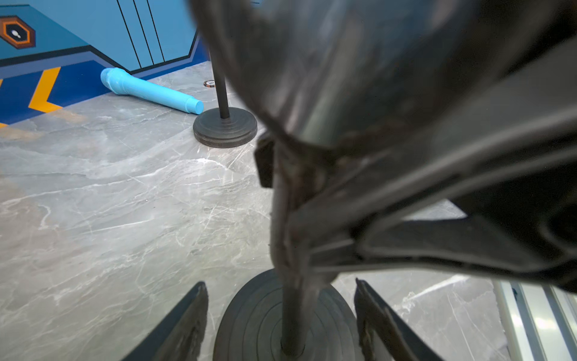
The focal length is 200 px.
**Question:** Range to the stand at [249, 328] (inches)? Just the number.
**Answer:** 6.2

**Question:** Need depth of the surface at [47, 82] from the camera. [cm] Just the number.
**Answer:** 39.1

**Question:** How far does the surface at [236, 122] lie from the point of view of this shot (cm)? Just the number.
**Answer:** 35.6

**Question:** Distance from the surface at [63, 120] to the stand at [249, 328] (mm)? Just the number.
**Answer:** 466

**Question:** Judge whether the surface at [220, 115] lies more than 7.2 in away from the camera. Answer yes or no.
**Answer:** Yes.

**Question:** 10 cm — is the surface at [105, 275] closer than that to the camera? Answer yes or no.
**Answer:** No.

